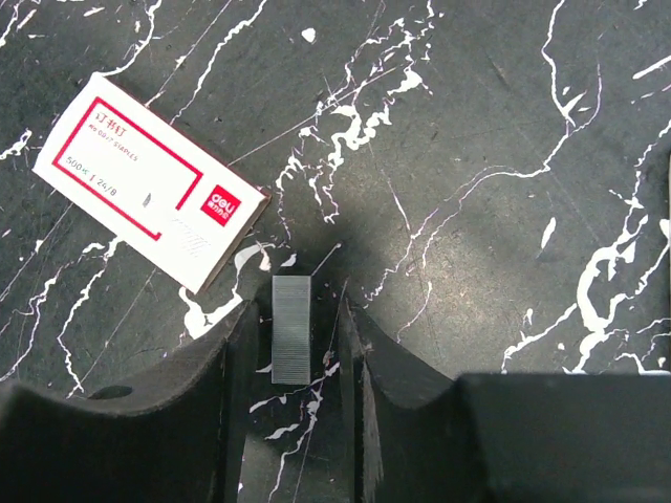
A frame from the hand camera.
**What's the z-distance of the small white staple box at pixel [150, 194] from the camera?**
Depth: 0.143 meters.

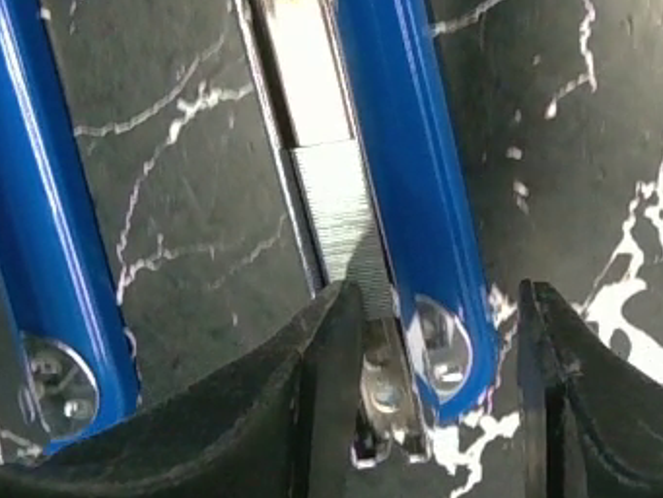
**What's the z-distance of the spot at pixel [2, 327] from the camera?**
Depth: 0.181 meters.

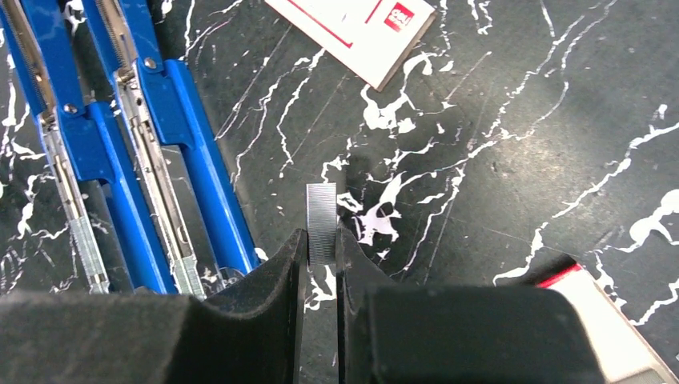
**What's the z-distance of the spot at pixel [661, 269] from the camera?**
Depth: 0.139 meters.

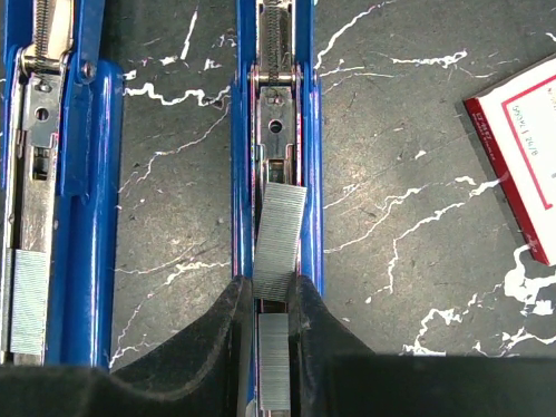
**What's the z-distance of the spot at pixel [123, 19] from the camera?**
Depth: 0.177 meters.

